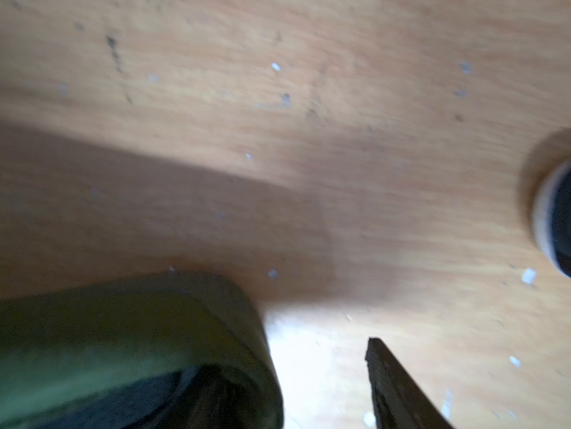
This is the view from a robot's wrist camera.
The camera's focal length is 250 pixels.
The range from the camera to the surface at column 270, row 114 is 11.2 cm.
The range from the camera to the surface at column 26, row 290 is 11.2 cm.
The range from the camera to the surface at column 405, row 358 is 12.7 cm.
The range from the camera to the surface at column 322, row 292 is 12.1 cm.
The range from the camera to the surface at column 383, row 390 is 7.8 cm.
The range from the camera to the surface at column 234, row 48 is 10.9 cm.
